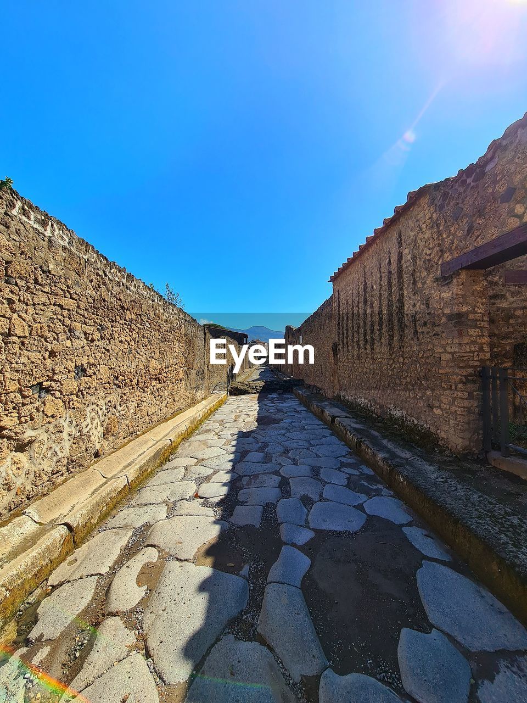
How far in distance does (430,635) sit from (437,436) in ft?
7.51

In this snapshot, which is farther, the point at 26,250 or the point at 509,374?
the point at 509,374

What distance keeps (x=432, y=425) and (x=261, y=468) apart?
2.15 m

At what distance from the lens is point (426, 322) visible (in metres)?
3.45

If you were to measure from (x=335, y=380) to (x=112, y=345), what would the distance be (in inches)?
236

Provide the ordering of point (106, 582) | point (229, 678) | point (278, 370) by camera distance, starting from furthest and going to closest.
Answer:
point (278, 370), point (106, 582), point (229, 678)

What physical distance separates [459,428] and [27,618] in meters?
3.66

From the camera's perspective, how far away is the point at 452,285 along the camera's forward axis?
9.83ft

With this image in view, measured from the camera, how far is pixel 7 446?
1903 millimetres

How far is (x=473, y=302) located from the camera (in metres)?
2.92

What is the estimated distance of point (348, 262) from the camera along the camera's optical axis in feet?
20.8

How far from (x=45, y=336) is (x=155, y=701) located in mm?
2335

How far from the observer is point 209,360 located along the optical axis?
959 cm

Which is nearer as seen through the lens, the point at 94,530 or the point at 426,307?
the point at 94,530

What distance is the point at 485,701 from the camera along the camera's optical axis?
106 cm

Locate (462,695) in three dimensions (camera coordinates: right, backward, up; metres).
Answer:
(0.79, -1.09, -1.37)

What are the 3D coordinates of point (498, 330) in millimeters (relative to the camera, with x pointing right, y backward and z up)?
(2887, -3365, 253)

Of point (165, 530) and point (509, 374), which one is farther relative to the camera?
point (509, 374)

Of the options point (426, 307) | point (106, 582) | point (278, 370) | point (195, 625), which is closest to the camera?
point (195, 625)

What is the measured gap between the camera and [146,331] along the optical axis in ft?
14.1

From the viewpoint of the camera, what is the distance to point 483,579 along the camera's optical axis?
1.64 meters

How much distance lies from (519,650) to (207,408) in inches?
237

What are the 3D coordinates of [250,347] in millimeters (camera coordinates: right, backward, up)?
(-1301, -27656, 360)
